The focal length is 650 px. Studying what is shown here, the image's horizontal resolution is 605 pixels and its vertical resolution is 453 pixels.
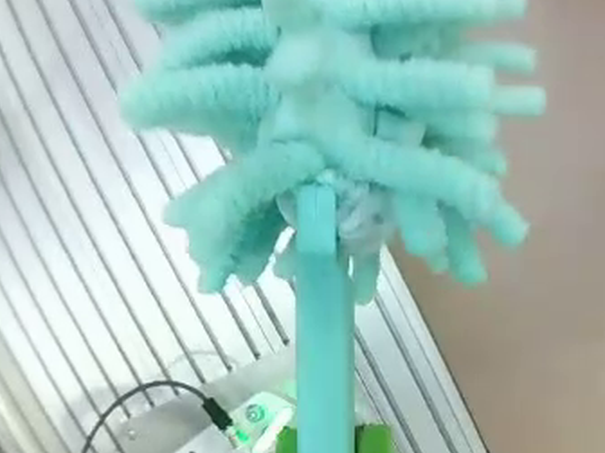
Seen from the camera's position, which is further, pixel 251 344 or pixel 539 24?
pixel 251 344

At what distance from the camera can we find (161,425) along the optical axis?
0.587 meters

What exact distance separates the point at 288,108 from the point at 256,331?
484mm

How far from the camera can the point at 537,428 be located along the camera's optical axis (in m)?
0.389

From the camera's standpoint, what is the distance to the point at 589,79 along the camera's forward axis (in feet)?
1.169

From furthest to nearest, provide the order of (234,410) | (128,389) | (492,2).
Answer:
(128,389)
(234,410)
(492,2)

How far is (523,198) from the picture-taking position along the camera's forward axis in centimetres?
37.3

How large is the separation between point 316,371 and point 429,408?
46.8cm

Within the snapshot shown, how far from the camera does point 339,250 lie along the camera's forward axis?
10.6cm

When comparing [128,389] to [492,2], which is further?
[128,389]

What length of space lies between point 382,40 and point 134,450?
1.918 ft

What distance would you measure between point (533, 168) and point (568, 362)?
124mm

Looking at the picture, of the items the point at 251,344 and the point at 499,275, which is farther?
the point at 251,344

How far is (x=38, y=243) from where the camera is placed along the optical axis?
23.31 inches

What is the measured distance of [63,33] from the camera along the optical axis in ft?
1.838

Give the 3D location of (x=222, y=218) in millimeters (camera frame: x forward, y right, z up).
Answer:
(106, -13, 1)

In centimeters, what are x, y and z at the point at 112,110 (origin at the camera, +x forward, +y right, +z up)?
(56.1, -16.9, 10.6)

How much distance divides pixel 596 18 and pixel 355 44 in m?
0.316

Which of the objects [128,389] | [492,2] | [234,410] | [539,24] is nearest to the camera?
[492,2]

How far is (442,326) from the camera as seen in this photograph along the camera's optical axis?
1.288ft

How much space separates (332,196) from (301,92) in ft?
0.057

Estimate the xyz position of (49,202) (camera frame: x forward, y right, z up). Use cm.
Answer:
(58.4, -23.8, 2.6)

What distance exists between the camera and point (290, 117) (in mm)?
98
